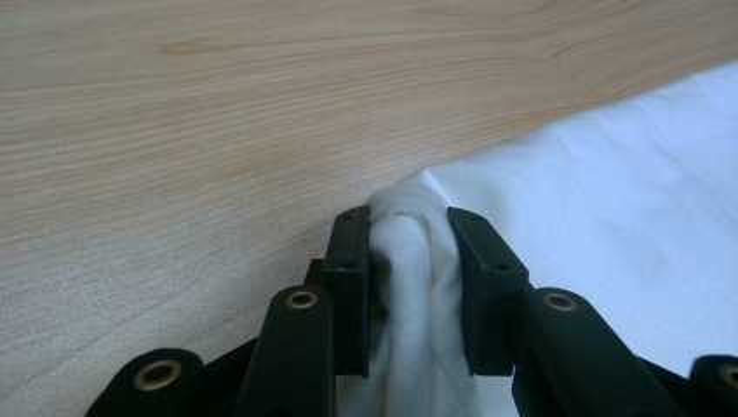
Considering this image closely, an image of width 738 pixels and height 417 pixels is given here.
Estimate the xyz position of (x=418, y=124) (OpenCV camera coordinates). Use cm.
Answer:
(1.9, -3.3, 14.7)

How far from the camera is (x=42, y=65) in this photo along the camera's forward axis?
127 mm

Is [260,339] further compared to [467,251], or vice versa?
[467,251]

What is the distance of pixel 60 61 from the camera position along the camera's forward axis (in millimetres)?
129

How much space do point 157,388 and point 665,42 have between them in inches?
11.33

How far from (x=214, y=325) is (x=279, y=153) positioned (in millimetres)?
58

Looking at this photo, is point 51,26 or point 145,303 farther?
point 51,26

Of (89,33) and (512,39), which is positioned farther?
(512,39)

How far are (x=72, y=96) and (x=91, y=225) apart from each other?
50 mm

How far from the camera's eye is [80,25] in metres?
0.139

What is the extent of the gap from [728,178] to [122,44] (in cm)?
26.2

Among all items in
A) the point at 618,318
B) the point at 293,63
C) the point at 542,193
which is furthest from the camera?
the point at 293,63

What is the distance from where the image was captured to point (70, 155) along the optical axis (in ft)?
0.371

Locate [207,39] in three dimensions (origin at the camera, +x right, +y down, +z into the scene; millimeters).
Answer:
(-64, -67, 148)

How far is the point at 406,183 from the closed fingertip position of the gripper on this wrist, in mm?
16

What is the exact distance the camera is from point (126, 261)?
101 mm

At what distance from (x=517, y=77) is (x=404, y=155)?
79mm

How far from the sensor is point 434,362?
3.17 inches

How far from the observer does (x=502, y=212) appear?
0.119 m

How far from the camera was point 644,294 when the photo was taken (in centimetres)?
11.8

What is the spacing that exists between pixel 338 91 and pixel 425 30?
6.3 centimetres

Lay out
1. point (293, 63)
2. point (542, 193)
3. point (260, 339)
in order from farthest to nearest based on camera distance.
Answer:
point (293, 63)
point (542, 193)
point (260, 339)

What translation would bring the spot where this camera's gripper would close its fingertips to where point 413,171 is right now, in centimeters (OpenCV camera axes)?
(0.6, -2.0, 1.6)

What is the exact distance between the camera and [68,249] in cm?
10.0

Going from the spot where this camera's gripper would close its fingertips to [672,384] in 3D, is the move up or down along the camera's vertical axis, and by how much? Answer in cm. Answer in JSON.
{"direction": "down", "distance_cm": 2.0}

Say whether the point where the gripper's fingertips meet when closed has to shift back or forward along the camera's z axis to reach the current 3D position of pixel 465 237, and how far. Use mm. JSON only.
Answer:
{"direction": "back", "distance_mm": 30}

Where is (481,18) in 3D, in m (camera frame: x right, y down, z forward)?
(0.058, -0.098, 0.193)
